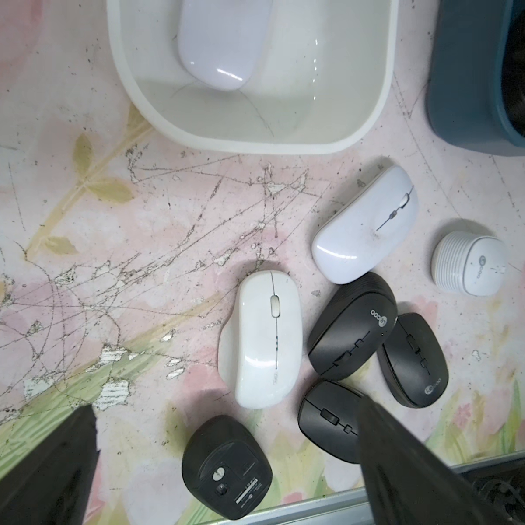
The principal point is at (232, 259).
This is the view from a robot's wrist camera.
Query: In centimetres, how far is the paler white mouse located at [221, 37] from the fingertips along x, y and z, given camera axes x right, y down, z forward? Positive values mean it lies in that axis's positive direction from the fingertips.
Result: [-0.4, -18.2, 9.4]
